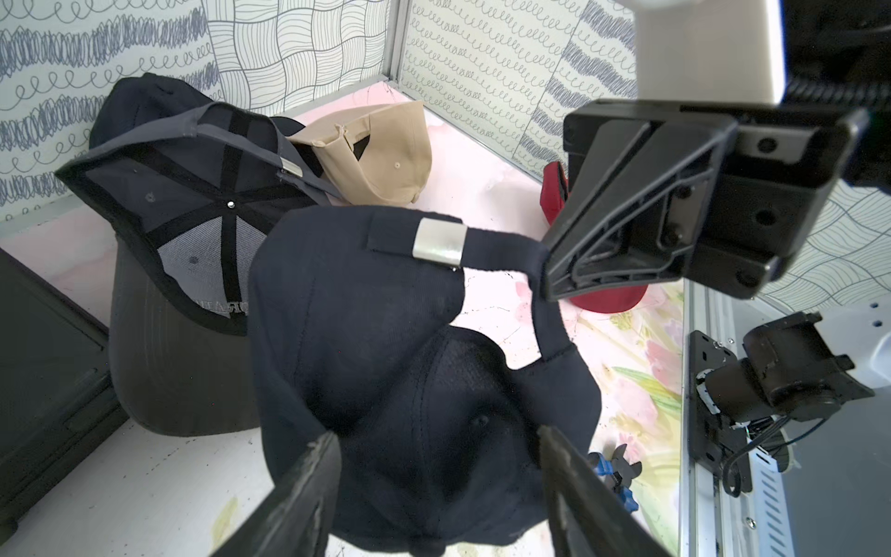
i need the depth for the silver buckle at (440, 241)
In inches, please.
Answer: ~4.4 in
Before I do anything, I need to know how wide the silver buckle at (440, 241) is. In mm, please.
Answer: ~17 mm
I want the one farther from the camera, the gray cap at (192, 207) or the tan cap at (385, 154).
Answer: The tan cap
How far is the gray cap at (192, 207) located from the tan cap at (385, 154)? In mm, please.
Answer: ~252 mm
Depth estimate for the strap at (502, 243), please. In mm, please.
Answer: ~115 mm
